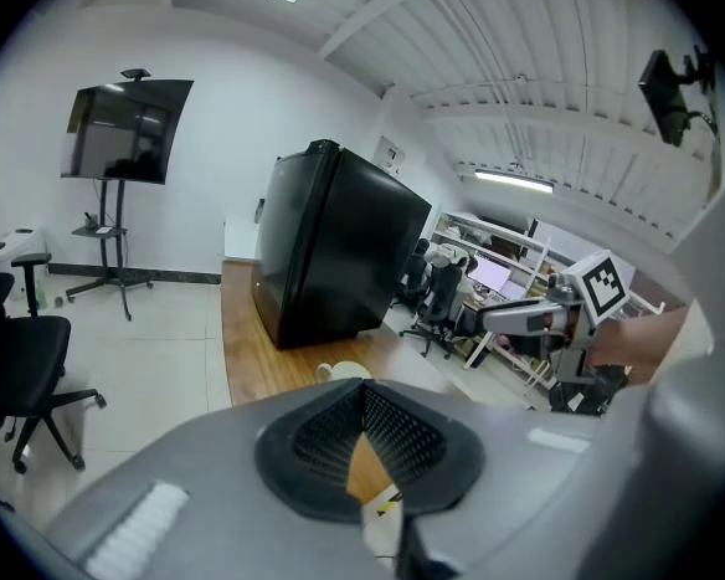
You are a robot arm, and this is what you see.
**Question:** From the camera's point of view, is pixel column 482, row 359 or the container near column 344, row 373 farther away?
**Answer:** pixel column 482, row 359

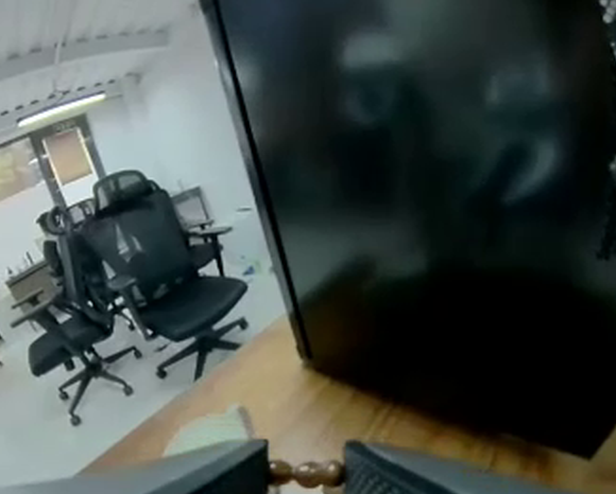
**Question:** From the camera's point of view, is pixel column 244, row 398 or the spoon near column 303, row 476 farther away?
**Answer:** pixel column 244, row 398

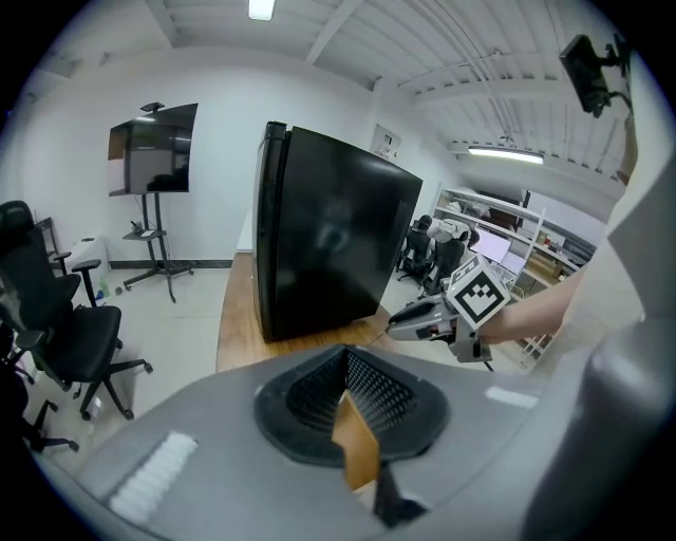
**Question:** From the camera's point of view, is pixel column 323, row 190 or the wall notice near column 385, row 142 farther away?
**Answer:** wall notice near column 385, row 142

